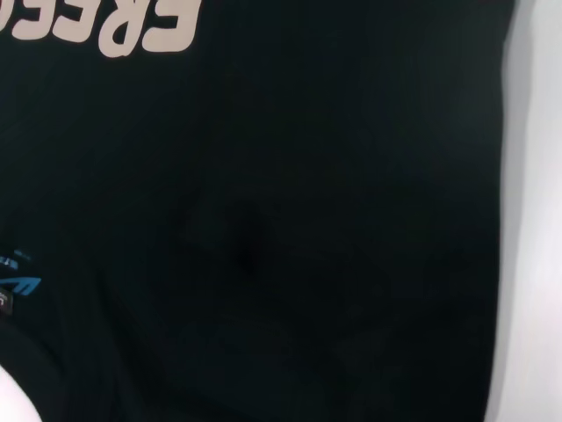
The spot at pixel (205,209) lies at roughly 253 millimeters from the camera.
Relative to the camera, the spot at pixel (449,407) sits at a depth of 190 millimeters.
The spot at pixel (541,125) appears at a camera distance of 193 millimeters.
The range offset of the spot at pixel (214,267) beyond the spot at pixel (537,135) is 52 millimeters.
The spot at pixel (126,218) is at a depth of 275 millimeters.
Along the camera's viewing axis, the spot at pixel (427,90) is 214 millimeters out.
